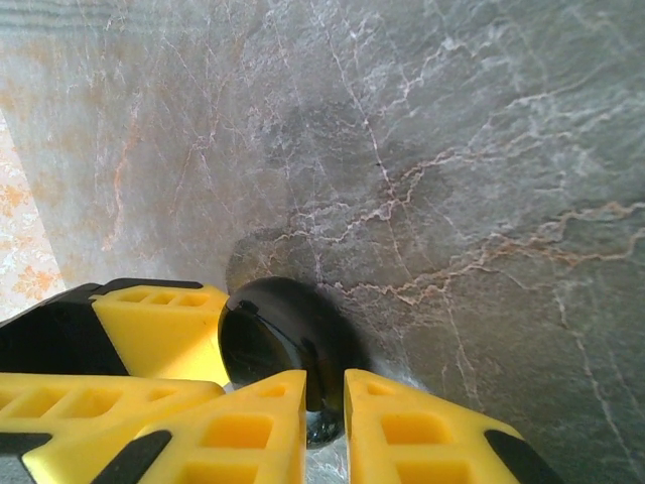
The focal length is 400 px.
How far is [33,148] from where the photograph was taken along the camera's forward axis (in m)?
0.431

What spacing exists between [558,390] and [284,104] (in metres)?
0.085

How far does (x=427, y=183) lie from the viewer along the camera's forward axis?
0.075 metres

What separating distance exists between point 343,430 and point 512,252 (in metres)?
0.067

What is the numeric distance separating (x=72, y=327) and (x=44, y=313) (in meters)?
0.010

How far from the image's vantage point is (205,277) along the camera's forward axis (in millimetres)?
171

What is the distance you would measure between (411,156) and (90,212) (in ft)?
1.013

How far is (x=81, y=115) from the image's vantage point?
0.805ft

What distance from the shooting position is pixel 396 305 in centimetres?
9.0

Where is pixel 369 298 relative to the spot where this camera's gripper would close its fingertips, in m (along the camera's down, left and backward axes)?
(-0.020, -0.010, -0.003)

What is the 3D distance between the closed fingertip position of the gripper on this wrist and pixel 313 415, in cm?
1.1

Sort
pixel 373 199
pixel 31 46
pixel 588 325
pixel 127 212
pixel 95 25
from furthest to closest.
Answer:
pixel 31 46 > pixel 127 212 > pixel 95 25 > pixel 373 199 > pixel 588 325

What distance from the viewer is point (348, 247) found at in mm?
97

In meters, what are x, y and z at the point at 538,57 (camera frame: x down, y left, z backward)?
(-0.026, -0.030, -0.055)

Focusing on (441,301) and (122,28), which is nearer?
(441,301)

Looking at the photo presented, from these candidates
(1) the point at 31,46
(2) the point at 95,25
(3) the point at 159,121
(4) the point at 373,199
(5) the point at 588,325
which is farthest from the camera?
(1) the point at 31,46

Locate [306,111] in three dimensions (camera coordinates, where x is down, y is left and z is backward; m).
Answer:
(-0.030, 0.005, -0.094)

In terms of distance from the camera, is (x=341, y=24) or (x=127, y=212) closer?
(x=341, y=24)

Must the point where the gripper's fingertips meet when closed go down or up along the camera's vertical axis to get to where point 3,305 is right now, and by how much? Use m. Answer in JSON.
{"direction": "down", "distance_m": 0.070}

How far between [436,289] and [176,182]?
0.123 m

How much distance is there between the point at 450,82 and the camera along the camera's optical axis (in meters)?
0.066

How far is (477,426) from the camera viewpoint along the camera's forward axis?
6.4cm

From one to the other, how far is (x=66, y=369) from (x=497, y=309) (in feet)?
0.491

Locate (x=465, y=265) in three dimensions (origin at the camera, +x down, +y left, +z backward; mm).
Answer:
(5, -26, -74)

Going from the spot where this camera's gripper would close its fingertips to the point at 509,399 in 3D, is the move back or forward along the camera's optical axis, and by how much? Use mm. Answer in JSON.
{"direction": "back", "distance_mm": 18}

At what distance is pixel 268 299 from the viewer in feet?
0.347

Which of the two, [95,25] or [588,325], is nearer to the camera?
[588,325]
